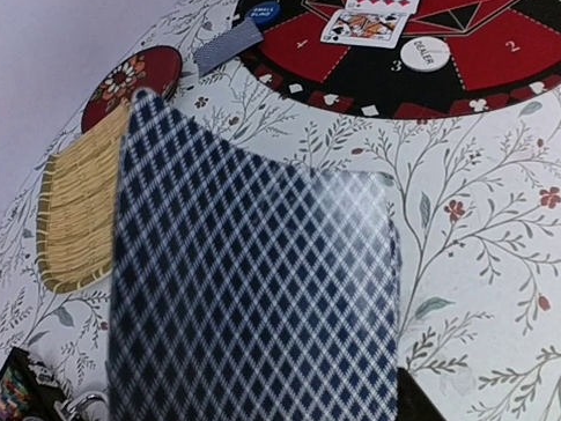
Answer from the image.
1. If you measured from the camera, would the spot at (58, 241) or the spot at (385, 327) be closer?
the spot at (385, 327)
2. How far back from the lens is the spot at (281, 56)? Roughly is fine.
40 cm
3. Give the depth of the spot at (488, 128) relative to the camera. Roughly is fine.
28 cm
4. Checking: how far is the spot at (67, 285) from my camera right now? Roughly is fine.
32 cm
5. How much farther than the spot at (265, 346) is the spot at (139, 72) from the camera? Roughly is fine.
41 cm
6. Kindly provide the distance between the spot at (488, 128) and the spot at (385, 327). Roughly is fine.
26 cm
